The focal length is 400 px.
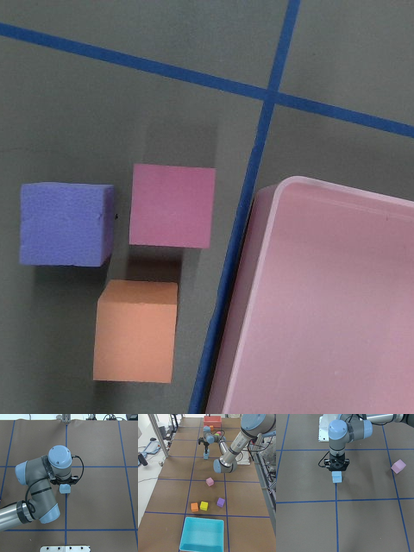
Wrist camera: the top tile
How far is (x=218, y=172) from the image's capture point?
0.352 metres

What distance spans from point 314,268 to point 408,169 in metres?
0.124

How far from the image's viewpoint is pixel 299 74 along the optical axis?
0.352 m

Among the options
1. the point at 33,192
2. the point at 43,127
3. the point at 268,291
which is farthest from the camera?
the point at 268,291

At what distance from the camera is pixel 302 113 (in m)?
0.354

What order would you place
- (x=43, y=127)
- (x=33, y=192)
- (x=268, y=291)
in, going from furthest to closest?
(x=268, y=291), (x=43, y=127), (x=33, y=192)

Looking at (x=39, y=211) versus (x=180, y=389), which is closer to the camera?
(x=39, y=211)

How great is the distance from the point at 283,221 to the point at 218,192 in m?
0.064

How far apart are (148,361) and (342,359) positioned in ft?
0.610

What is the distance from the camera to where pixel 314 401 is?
0.373 meters

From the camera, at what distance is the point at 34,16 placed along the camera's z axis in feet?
1.075

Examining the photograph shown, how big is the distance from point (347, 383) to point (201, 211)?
225 millimetres

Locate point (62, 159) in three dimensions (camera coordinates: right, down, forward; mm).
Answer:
(-124, -41, 338)

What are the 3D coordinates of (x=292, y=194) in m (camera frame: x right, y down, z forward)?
(0.076, -0.011, 0.355)

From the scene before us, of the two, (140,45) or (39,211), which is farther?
(140,45)

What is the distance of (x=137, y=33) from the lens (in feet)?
1.103

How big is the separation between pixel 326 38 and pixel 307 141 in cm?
9.0

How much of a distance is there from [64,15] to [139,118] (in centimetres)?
10.5

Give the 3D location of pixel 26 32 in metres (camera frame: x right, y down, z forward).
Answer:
(-0.150, -0.146, 0.328)

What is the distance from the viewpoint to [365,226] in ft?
1.197

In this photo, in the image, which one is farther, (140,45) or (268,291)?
(268,291)

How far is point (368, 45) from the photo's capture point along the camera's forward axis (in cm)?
35.5

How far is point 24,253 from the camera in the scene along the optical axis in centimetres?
28.4
